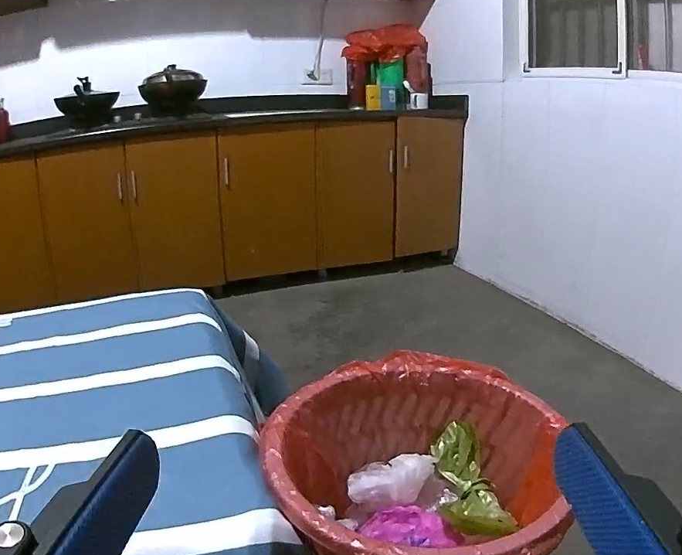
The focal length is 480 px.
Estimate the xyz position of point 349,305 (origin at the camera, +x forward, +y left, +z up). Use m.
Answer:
(1.965, -0.035, -0.116)

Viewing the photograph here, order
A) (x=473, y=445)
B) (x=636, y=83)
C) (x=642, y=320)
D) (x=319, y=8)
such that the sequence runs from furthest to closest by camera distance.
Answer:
(x=319, y=8)
(x=642, y=320)
(x=636, y=83)
(x=473, y=445)

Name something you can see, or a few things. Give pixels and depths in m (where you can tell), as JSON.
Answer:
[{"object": "green foil wrapper", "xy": [466, 479], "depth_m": 0.476}, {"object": "red mesh basket", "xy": [335, 553]}, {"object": "white plastic bag", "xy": [389, 479], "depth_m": 0.485}, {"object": "pink wad", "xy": [410, 526]}]

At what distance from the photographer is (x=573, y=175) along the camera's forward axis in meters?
1.611

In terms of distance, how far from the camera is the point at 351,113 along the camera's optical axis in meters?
1.995

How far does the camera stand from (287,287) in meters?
2.165

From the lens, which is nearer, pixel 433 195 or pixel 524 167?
pixel 524 167

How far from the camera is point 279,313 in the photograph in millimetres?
1898

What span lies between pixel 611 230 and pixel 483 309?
25.12 inches

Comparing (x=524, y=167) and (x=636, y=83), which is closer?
(x=636, y=83)

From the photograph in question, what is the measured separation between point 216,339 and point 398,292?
153.9cm

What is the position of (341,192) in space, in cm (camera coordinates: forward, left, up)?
(208.3, 0.1, 37.3)

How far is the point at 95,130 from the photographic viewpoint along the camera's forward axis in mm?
1680

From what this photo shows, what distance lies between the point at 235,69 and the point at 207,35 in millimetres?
240

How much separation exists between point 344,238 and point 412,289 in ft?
1.256

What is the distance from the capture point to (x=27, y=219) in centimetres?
161.6

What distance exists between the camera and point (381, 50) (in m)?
2.264

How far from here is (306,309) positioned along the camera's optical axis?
1931 millimetres
